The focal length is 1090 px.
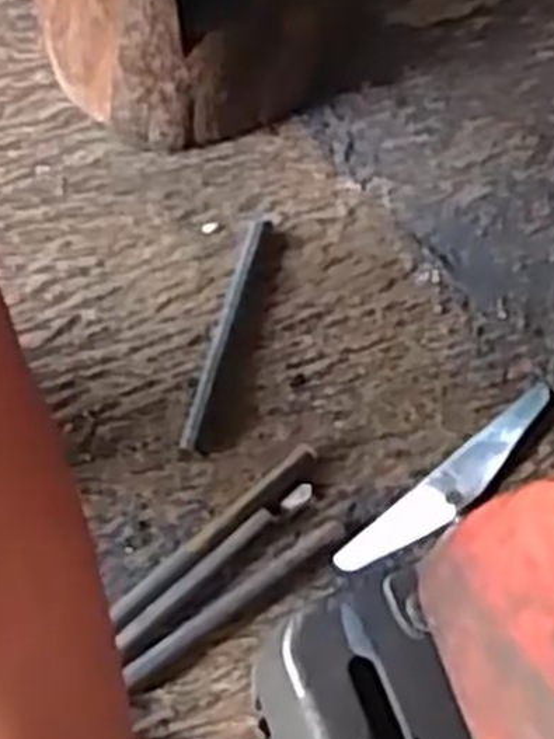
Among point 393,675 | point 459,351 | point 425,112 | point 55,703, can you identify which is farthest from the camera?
point 425,112

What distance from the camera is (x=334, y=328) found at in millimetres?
645

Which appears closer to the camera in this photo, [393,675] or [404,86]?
[393,675]

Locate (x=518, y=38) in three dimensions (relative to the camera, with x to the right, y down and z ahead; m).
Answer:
(0.147, -0.202, 0.758)

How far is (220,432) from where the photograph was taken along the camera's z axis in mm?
597

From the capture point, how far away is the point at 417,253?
67.5 centimetres

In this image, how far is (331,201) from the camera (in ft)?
2.25

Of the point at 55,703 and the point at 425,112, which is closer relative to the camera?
the point at 55,703

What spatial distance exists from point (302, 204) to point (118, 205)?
109mm

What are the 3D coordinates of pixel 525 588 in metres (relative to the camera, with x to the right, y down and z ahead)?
(0.063, 0.056, 0.282)

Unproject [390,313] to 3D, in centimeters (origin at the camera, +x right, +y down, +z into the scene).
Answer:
(6.3, -3.0, 65.4)

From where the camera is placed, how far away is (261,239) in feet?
2.16

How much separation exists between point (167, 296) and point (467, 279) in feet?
0.57

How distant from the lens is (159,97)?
65.3cm

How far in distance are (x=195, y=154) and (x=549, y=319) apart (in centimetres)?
23.0

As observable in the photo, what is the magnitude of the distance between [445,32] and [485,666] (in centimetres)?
53.6

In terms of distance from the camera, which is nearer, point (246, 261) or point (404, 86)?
point (246, 261)

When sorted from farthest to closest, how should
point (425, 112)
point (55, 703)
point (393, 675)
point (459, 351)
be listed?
point (425, 112) > point (459, 351) > point (393, 675) > point (55, 703)

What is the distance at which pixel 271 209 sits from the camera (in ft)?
2.22

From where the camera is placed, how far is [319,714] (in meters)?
0.47

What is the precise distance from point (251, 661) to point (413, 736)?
4.07 inches

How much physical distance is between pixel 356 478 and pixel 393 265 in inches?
5.48

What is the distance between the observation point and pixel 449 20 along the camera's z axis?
76.1 cm
